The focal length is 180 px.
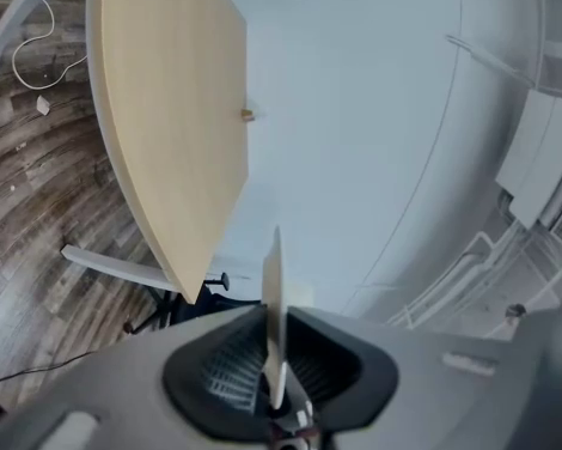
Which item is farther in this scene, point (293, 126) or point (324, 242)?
point (324, 242)

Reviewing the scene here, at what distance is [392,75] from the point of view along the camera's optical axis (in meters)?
0.858

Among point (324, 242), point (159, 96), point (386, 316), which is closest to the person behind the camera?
point (159, 96)

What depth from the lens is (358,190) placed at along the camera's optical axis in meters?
1.401

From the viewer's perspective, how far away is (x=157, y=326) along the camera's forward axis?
125.6 cm

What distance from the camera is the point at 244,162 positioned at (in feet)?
3.760

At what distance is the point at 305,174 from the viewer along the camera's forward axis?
51.62 inches

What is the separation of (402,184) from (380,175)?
0.246 metres

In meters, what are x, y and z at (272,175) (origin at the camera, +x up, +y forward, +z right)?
(0.373, 1.319, -0.065)

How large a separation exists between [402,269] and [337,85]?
223.6 centimetres

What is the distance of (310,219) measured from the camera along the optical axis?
1.582m

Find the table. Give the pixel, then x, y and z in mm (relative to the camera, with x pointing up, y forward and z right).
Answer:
(162, 95), at (286, 294, -257)

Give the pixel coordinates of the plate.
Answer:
[272, 309]

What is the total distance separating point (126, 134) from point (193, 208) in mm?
319

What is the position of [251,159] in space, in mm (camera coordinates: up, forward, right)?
(470, 1238, -207)

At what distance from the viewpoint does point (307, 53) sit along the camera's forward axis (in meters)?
0.806

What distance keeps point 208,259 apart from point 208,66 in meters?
0.711

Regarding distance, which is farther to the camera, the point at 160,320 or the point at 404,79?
the point at 160,320

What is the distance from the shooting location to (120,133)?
218 mm
